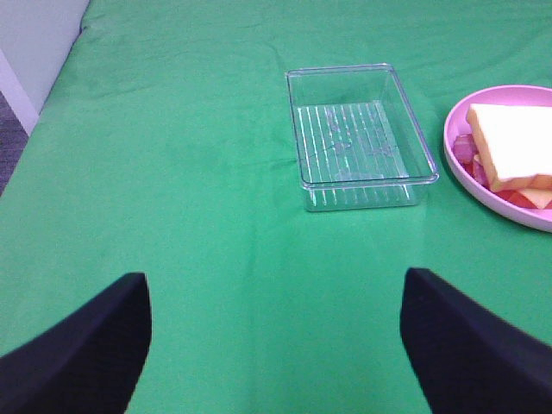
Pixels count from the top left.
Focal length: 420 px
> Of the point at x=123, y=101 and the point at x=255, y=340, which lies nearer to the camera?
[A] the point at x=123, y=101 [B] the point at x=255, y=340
B
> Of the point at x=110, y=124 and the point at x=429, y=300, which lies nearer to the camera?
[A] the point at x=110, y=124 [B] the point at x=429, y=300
B
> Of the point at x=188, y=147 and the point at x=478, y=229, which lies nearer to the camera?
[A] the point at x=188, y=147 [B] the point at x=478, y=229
B
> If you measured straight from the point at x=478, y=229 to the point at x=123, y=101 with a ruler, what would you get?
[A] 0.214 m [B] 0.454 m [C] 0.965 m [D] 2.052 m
B
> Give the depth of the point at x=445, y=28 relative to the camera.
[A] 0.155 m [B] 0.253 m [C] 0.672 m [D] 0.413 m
C
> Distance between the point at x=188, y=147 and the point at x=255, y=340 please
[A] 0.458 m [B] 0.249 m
B
